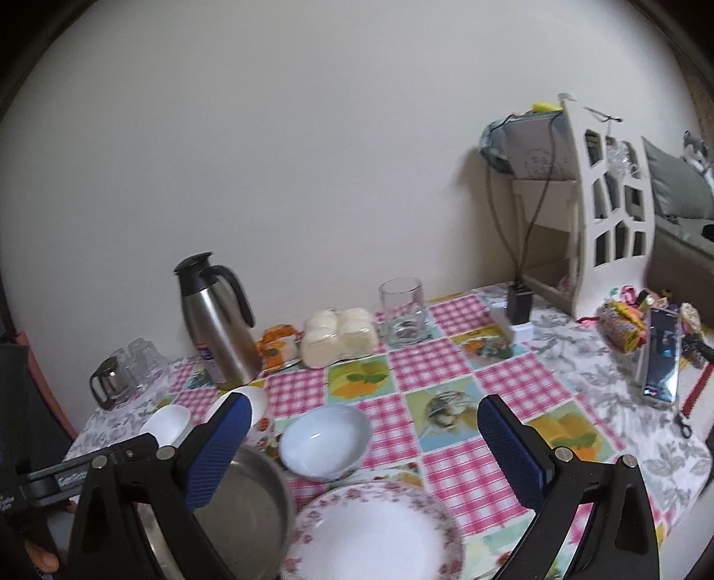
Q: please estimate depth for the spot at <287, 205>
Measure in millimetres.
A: ~587 millimetres
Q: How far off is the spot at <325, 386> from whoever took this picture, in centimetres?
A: ~46.4 centimetres
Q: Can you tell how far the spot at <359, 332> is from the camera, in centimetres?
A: ~49.7 centimetres
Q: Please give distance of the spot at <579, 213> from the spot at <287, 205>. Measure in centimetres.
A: ~65.6 centimetres
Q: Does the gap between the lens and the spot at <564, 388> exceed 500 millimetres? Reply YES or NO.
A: NO
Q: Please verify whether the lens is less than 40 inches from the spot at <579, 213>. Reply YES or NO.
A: YES
